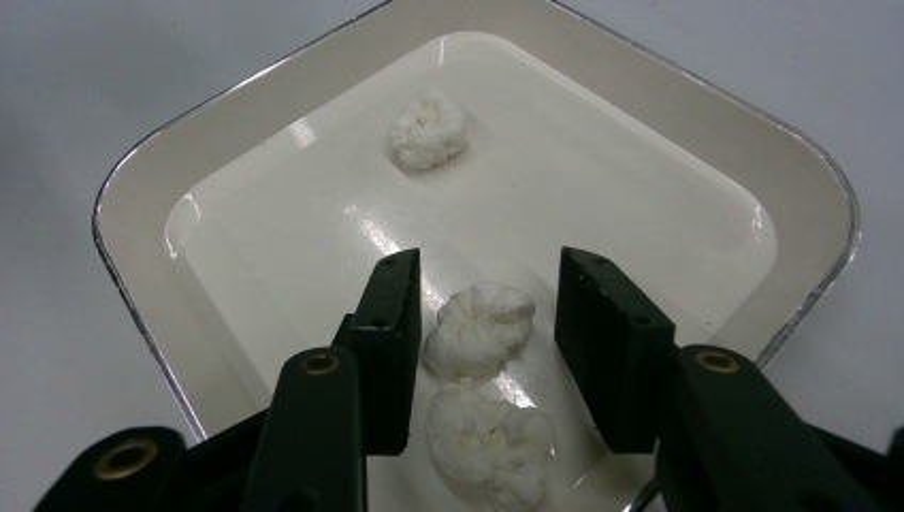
[request] Suppose the robot wants the shallow cream tray at [623, 165] to leave its view as fast as possible. Should it rotate the camera right or left?
[reply] Left
[request] From which side should air be blown at the shallow cream tray at [623, 165] to move it toward the photo's middle, left or right?
[reply] Right
